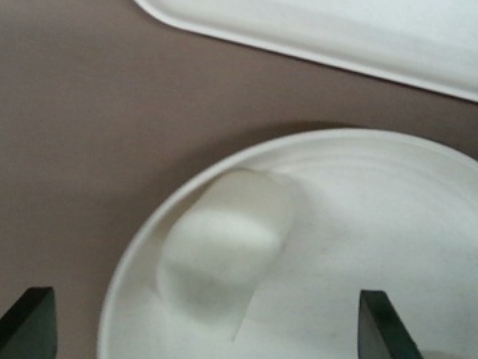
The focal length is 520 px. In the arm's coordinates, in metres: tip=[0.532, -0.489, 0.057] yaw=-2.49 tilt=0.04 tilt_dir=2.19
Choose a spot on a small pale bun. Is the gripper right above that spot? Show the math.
Small pale bun: at (223, 246)
Going straight down, the gripper lands at: (213, 272)
Gap right in the image: about 0.004 m
Gap up in the image: about 0.009 m
Image right, in the arm's axes = (cos(yaw), sin(yaw)) = (cos(-2.49), sin(-2.49)) = (-0.795, -0.606)
Image up, in the arm's axes = (-sin(yaw), cos(yaw)) = (0.606, -0.795)
Move = gap right * image right + gap up * image up = 0.004 * (-0.795, -0.606) + 0.009 * (0.606, -0.795) = (0.002, -0.010) m
Target = tip + move = (0.532, -0.489) + (0.002, -0.010) = (0.534, -0.499) m
Distance to move = sqrt(0.002^2 + (-0.010)^2) = 0.010 m
Lined up (within 0.02 m)? 0.010 < 0.02, so yes
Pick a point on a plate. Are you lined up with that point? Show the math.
Plate: at (395, 265)
Going straight down, the gripper lands at: (213, 272)
Gap right in the image: about 0.079 m
Gap up in the image: about -0.009 m
Image right, in the arm's axes = (cos(yaw), sin(yaw)) = (cos(-2.49), sin(-2.49)) = (-0.795, -0.606)
Image up, in the arm's axes = (-sin(yaw), cos(yaw)) = (0.606, -0.795)
Move = gap right * image right + gap up * image up = 0.079 * (-0.795, -0.606) + (-0.009) * (0.606, -0.795) = (-0.068, -0.041) m
Target = tip + move = (0.532, -0.489) + (-0.068, -0.041) = (0.464, -0.530) m
Distance to move = sqrt((-0.068)^2 + (-0.041)^2) = 0.079 m
Lined up (within 0.02 m)? 0.079 >= 0.02, so no
